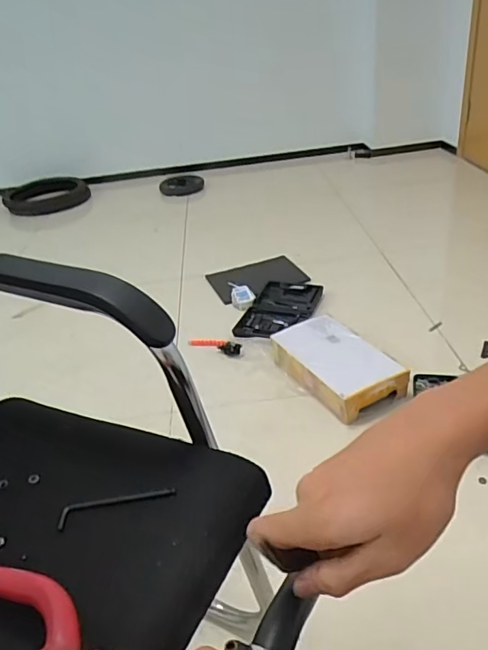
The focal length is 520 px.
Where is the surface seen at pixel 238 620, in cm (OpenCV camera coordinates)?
(-0.9, 49.6, 86.9)

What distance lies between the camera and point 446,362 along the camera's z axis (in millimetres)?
2243

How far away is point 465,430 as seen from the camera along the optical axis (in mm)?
282

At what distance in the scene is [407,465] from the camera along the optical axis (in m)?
0.283

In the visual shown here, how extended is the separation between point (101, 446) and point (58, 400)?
102.3 centimetres

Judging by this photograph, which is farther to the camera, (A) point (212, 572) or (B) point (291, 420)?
(B) point (291, 420)

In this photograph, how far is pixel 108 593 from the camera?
0.461 meters

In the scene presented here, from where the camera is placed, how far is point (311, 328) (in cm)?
143.5

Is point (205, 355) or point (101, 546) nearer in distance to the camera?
point (101, 546)

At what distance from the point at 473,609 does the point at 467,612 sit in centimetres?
1.3

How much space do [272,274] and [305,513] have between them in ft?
5.800

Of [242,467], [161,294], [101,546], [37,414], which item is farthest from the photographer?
[161,294]

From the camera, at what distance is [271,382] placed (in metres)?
1.411

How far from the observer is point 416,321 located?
2.193 meters

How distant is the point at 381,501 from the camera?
279mm

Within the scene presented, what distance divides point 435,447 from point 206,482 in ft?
1.092

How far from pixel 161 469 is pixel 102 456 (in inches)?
3.26

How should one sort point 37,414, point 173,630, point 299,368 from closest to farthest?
point 173,630, point 37,414, point 299,368

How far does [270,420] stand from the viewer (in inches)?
53.74

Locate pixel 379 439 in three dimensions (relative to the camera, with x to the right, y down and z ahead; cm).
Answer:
(8.0, 6.8, 30.6)

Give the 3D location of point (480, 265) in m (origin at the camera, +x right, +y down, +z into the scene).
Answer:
(0.902, -0.227, 1.973)

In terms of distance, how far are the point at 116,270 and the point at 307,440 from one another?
5.275ft

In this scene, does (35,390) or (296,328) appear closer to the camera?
(296,328)
